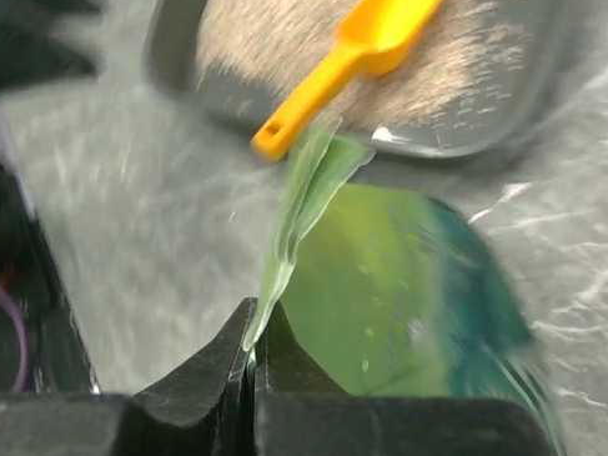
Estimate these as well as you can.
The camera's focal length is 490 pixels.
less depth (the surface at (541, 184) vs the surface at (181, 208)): the surface at (541, 184)
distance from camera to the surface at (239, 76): 49.8 centimetres
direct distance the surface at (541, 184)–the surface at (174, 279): 33.0 centimetres
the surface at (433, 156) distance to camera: 39.2 centimetres
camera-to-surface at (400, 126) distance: 43.2 centimetres
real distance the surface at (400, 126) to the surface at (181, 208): 22.2 centimetres
